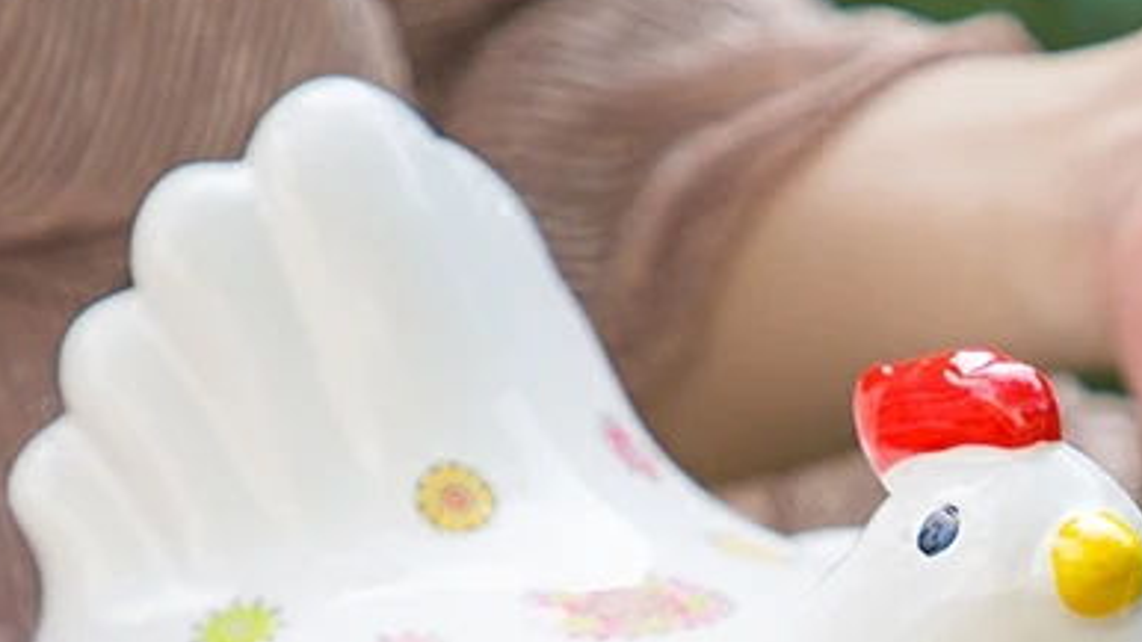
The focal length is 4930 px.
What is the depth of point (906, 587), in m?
0.637
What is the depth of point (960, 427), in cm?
64.4
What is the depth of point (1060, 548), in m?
0.626
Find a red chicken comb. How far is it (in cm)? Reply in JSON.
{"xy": [951, 406], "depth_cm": 64.5}
